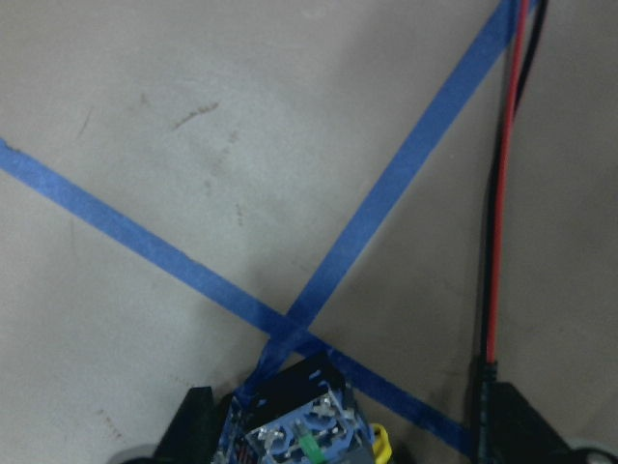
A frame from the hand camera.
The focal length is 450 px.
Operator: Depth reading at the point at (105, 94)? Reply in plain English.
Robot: The point at (105, 94) appears at a camera distance of 15.3cm.
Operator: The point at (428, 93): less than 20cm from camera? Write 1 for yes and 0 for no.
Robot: 1
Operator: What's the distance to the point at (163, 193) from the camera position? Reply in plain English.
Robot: From the viewpoint of this photo, the point at (163, 193) is 16.2cm away.
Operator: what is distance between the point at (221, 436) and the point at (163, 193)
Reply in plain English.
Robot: distance from the point at (221, 436) to the point at (163, 193) is roughly 8.9cm
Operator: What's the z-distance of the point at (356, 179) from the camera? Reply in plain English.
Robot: The z-distance from the camera to the point at (356, 179) is 15.9cm.
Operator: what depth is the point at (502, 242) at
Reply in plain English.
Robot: From the viewpoint of this photo, the point at (502, 242) is 16.4cm away.
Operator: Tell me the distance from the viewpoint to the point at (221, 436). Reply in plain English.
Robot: From where the picture was taken, the point at (221, 436) is about 15.7cm away.
